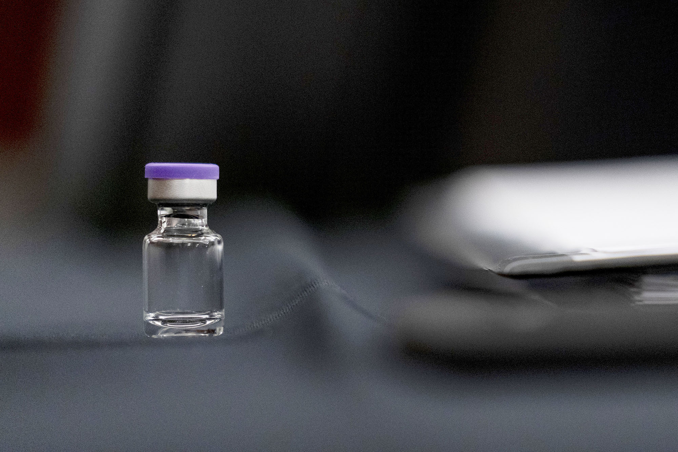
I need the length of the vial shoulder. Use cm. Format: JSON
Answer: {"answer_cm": 1.6}
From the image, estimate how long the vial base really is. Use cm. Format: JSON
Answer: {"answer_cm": 1.6}
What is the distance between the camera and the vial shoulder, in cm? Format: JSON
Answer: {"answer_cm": 22.5}
